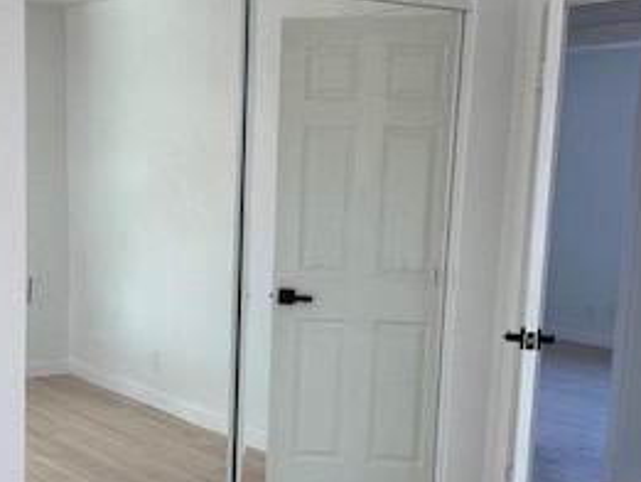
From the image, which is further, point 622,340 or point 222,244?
point 622,340

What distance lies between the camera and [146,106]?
12.1 feet

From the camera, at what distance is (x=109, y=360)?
369cm

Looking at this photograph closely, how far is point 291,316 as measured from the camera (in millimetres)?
3970

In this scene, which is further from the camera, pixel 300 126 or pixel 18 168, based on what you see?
pixel 300 126

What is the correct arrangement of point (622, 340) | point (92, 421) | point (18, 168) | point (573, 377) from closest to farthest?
point (18, 168), point (92, 421), point (622, 340), point (573, 377)

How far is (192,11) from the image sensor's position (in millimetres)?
3574

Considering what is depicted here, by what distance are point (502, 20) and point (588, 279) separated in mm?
6135

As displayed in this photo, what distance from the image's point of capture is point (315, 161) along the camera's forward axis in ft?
13.0

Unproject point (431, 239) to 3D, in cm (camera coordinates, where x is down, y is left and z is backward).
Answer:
(0, -41, -418)

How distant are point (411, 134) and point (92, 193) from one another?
1.24 m

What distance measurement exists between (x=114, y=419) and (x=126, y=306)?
411mm

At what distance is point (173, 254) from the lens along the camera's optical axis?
3782 millimetres

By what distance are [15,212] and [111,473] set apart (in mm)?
1190

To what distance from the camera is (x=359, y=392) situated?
4.16 metres

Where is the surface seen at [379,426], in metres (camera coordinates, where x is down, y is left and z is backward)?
(0.72, -0.23, -4.21)

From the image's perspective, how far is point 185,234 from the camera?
3785 mm

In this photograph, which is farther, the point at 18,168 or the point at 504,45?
the point at 504,45

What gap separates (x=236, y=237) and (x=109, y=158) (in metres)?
0.51

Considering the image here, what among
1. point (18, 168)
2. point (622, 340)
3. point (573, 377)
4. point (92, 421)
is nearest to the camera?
point (18, 168)

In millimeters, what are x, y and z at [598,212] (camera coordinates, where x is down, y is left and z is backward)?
(-227, -2431, -10023)

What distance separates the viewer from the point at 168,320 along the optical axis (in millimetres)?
3807

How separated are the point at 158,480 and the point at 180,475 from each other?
0.28 ft
